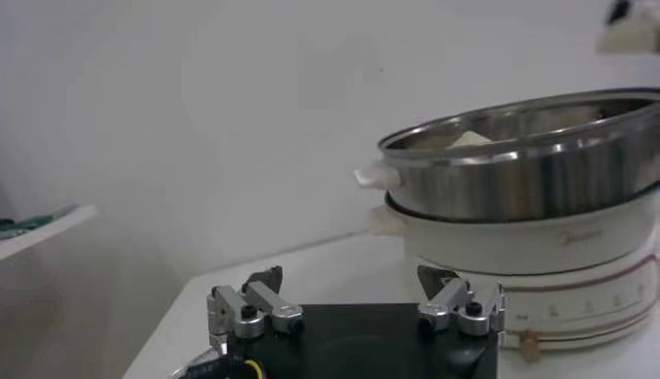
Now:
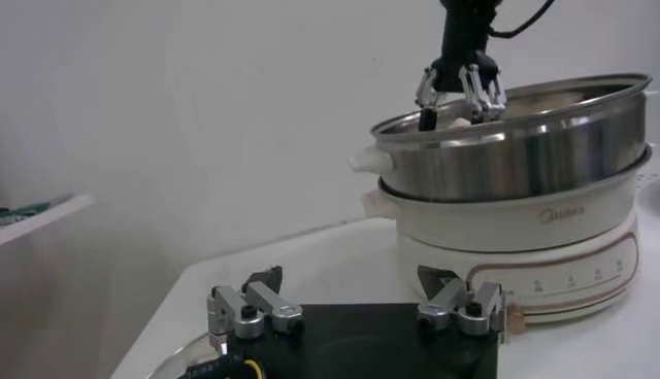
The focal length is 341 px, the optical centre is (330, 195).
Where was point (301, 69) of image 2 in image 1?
[307, 80]
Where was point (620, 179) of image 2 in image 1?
[640, 201]
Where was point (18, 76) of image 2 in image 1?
[25, 88]
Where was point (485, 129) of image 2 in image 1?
[497, 147]
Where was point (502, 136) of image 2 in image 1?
[515, 155]
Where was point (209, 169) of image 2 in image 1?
[214, 180]
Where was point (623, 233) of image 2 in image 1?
[644, 256]
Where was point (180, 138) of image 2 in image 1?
[185, 149]
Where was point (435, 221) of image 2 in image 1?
[444, 241]
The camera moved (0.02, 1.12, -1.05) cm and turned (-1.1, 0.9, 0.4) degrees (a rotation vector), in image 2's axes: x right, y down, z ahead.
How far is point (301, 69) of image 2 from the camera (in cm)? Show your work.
Match in image 1: (307, 80)
Lens distortion: small
With the camera's turn undone = (307, 80) rotated by (1.1, -0.9, -0.4) degrees = (301, 73)
Parallax in y = 73 - 69 = 4 px, too small to triangulate
Estimated depth ≈ 67.8 cm
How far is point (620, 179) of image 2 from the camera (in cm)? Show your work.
Match in image 1: (640, 201)
Lens distortion: small
With the camera's turn undone = (640, 201) rotated by (1.1, -0.9, -0.4) degrees = (630, 192)
Parallax in y = 192 - 179 = 13 px
Pixels from centre = 192 - 195 = -3 px
Depth = (focal length × move down - pixels from centre × move ahead) / parallax = (341 × 1.12 - (-3) × (-1.05)) / 13 = (381.92 - 3.15) / 13 = 378.77 / 13 = 29.1 cm
